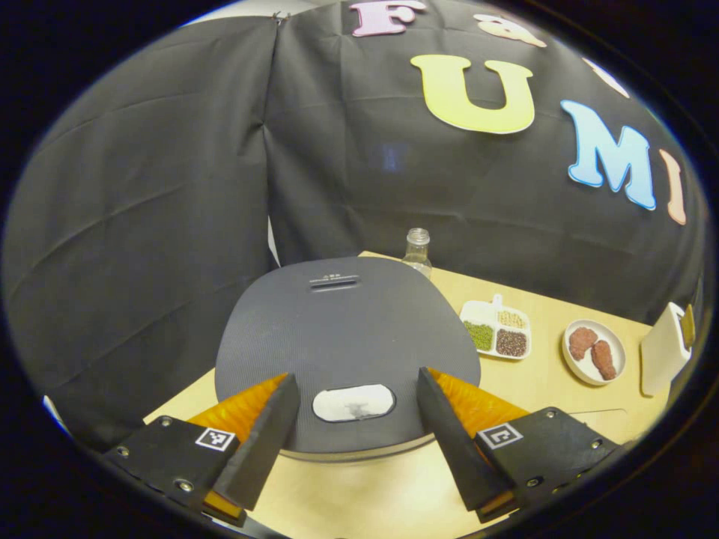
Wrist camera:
> Distance, the spot at pixel (258, 272) to the rice cooker located at (345, 345)?
They're about 29.2 in apart.
> How far does the rice cooker located at (345, 345) lie from the point of view of this shot?
It's about 7.3 in away.
> If I'm looking through this camera, how far away is the spot at pixel (448, 447)?
Approximately 2.9 in.
> The spot at pixel (213, 242) is less than 10 in from camera, true?
no
> dist the spot at pixel (284, 178) to the spot at pixel (530, 416)?
~34.5 in
> How far does the camera sit from the spot at pixel (420, 201)?
Looks like 24.9 in.
> Checking: how far is the spot at pixel (213, 242) from the spot at pixel (420, 201)?
Roughly 26.0 in in a straight line.
